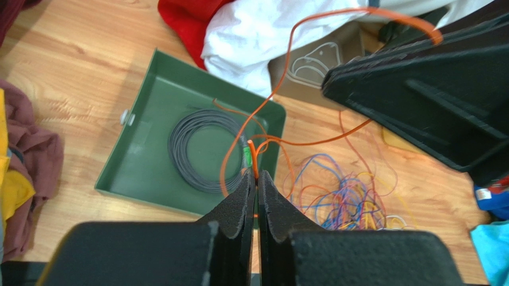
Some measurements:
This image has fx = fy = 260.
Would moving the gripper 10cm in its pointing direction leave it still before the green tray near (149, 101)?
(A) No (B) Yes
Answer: (B) Yes
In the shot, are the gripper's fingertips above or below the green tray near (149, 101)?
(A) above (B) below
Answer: (B) below
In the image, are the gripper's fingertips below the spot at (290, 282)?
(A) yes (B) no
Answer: (B) no
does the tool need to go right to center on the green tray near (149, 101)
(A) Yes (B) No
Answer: (B) No
